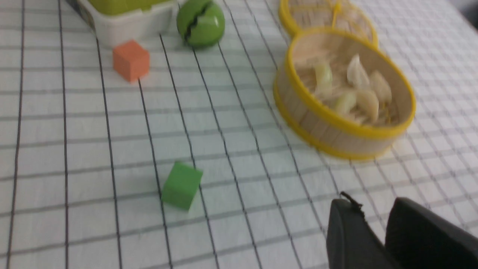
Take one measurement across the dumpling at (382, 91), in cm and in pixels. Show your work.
True span ≈ 5.8 cm
Endpoints: (371, 74), (390, 102)
Apparent span = √((390 − 371)² + (102 − 74)²) = 34 px
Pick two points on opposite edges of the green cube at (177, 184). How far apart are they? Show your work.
True span ≈ 3.6 cm
Endpoints: (167, 180), (196, 192)
Apparent span = √((196 − 167)² + (192 − 180)²) = 31 px
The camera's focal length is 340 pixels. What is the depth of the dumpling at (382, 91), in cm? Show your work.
Distance from the camera = focal length × true span ÷ apparent span = 340 × 5.8 ÷ 34 = 58.0 cm
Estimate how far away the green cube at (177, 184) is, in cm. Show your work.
Distance from the camera = focal length × true span ÷ apparent span = 340 × 3.6 ÷ 31 = 39.5 cm
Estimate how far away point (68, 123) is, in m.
0.443
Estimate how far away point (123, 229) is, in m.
0.373
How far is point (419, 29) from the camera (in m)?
0.970
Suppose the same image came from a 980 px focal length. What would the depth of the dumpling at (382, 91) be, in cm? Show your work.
Distance from the camera = focal length × true span ÷ apparent span = 980 × 5.8 ÷ 34 = 167.2 cm
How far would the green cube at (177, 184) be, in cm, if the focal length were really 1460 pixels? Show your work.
Distance from the camera = focal length × true span ÷ apparent span = 1460 × 3.6 ÷ 31 = 169.5 cm
